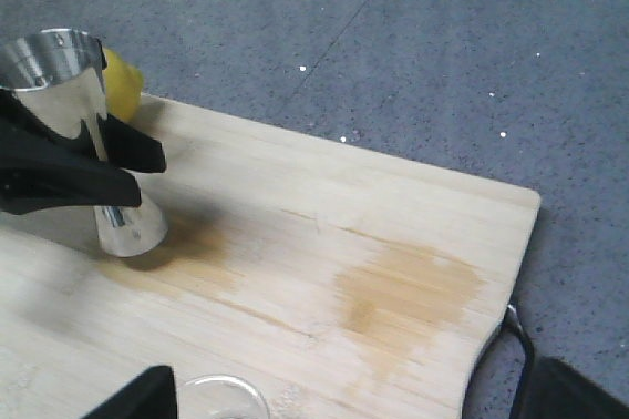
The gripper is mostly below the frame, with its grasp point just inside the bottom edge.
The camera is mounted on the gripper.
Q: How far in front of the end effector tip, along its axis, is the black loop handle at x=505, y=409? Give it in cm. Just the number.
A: 13.2
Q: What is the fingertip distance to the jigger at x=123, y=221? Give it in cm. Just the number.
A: 23.3
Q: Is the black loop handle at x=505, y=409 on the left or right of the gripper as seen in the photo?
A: right
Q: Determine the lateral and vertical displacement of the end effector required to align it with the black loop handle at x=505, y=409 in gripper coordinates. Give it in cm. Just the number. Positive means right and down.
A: (7.6, 10.1)
